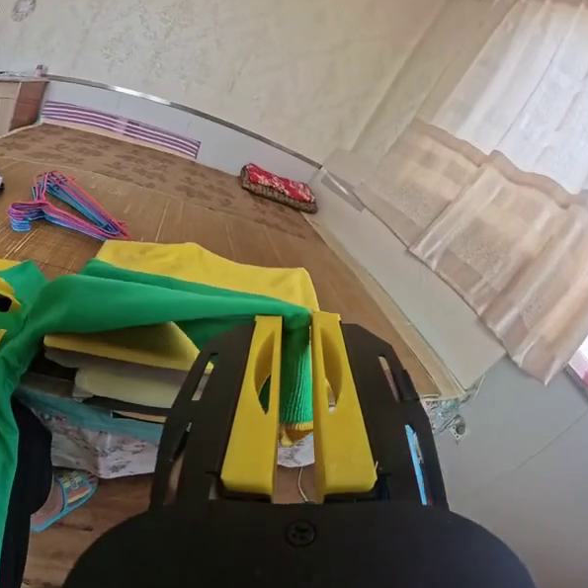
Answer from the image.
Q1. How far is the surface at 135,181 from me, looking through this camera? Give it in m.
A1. 1.19 meters

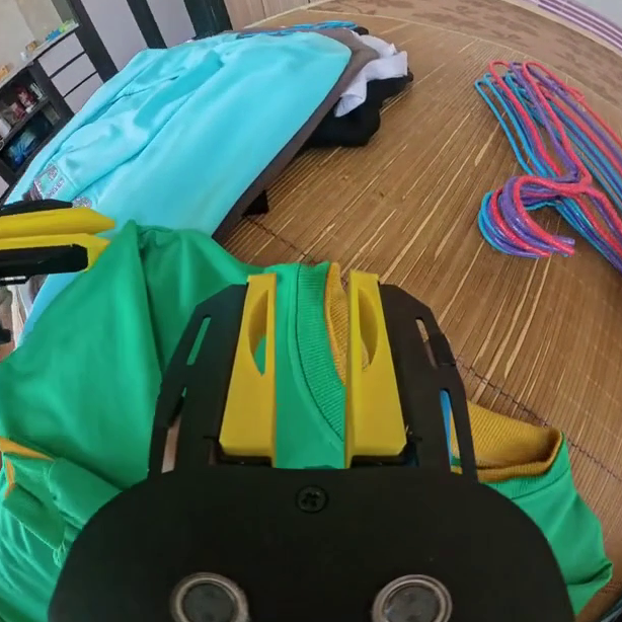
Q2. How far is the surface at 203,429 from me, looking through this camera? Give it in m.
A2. 0.06 meters

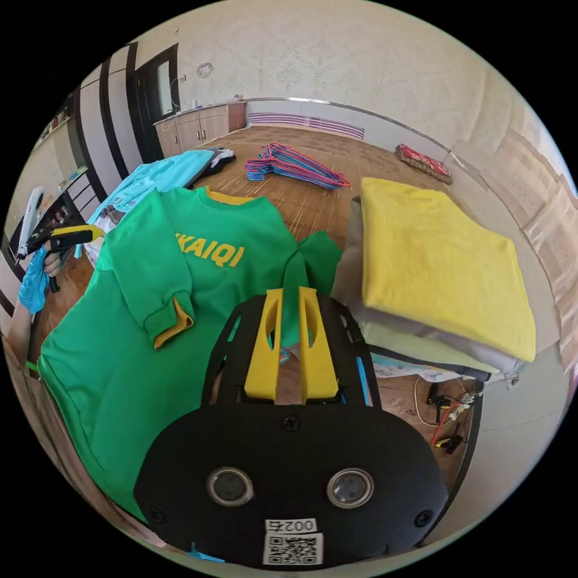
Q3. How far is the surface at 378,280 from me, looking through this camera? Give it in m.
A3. 0.10 meters

